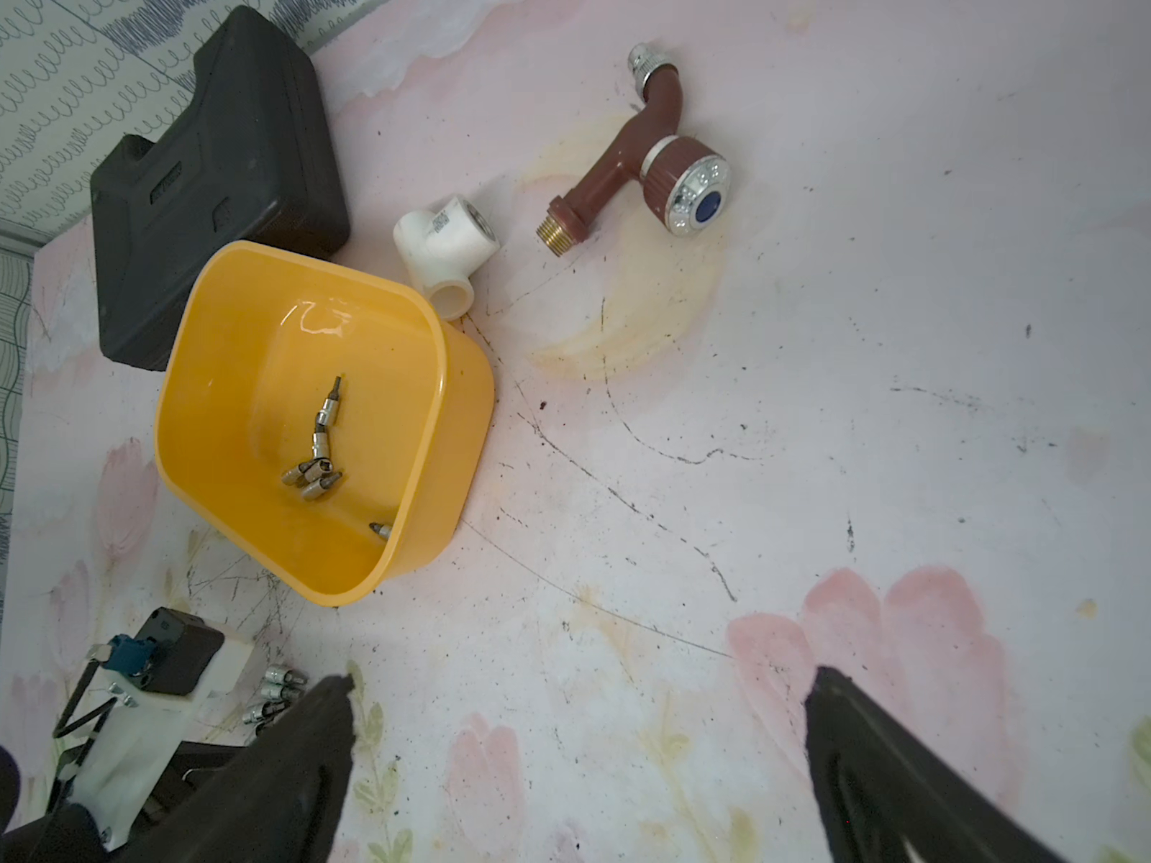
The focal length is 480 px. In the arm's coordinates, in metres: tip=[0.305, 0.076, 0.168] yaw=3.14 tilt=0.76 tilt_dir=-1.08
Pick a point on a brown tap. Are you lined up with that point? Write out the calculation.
Brown tap: at (678, 169)
Going straight down, the gripper lands at: (708, 595)
Gap right in the picture: about 0.003 m
Gap up in the picture: about 0.184 m
Picture right, in the arm's axes = (cos(yaw), sin(yaw)) = (cos(3.14), sin(3.14)) = (-1.000, 0.002)
Picture up, in the arm's axes = (-sin(yaw), cos(yaw)) = (-0.002, -1.000)
Move = gap right * picture right + gap up * picture up = 0.003 * (-1.000, 0.002) + 0.184 * (-0.002, -1.000) = (-0.003, -0.184) m
Goal = tip + move = (0.305, 0.076) + (-0.003, -0.184) = (0.302, -0.108) m
Distance to move = sqrt((-0.003)^2 + (-0.184)^2) = 0.184 m
Lined up (within 0.02 m)? 0.184 >= 0.02, so no
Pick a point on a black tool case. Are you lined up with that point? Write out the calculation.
Black tool case: at (237, 175)
Going straight down, the gripper lands at: (708, 595)
Gap right in the picture: about -0.295 m
Gap up in the picture: about 0.252 m
Picture right, in the arm's axes = (cos(yaw), sin(yaw)) = (cos(3.14), sin(3.14)) = (-1.000, 0.002)
Picture up, in the arm's axes = (-sin(yaw), cos(yaw)) = (-0.002, -1.000)
Move = gap right * picture right + gap up * picture up = -0.295 * (-1.000, 0.002) + 0.252 * (-0.002, -1.000) = (0.294, -0.253) m
Goal = tip + move = (0.305, 0.076) + (0.294, -0.253) = (0.599, -0.177) m
Distance to move = sqrt(0.294^2 + (-0.253)^2) = 0.388 m
Lined up (within 0.02 m)? 0.388 >= 0.02, so no
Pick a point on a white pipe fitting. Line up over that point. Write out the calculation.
White pipe fitting: at (444, 244)
Going straight down, the gripper lands at: (708, 595)
Gap right in the picture: about -0.138 m
Gap up in the picture: about 0.183 m
Picture right, in the arm's axes = (cos(yaw), sin(yaw)) = (cos(3.14), sin(3.14)) = (-1.000, 0.002)
Picture up, in the arm's axes = (-sin(yaw), cos(yaw)) = (-0.002, -1.000)
Move = gap right * picture right + gap up * picture up = -0.138 * (-1.000, 0.002) + 0.183 * (-0.002, -1.000) = (0.138, -0.183) m
Goal = tip + move = (0.305, 0.076) + (0.138, -0.183) = (0.443, -0.107) m
Distance to move = sqrt(0.138^2 + (-0.183)^2) = 0.229 m
Lined up to begin with (within 0.02 m)? 0.229 >= 0.02, so no
